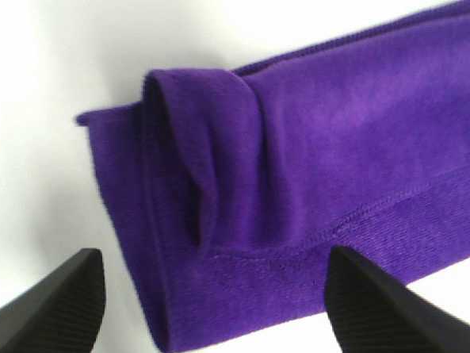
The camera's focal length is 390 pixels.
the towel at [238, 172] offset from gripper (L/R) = right: 1.1 centimeters
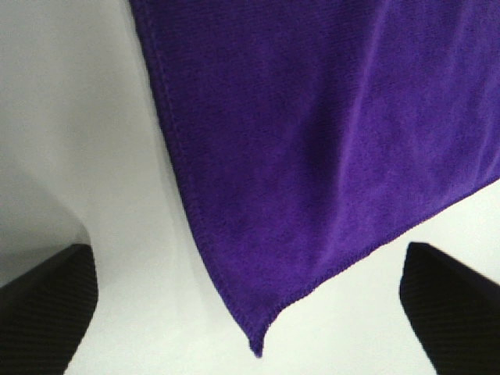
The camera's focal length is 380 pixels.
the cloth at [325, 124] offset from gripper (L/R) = right: 3.2 centimeters
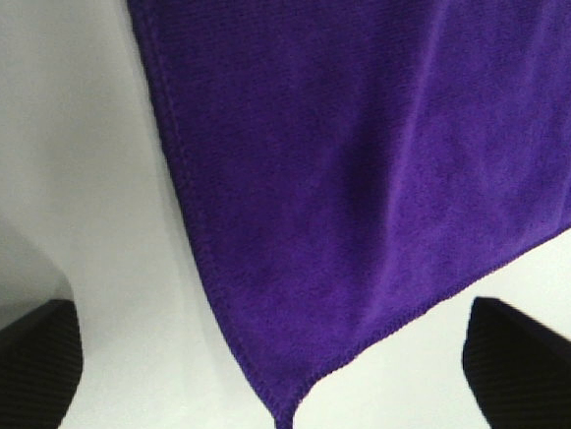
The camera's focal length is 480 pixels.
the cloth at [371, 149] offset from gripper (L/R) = right: 3.3 centimeters
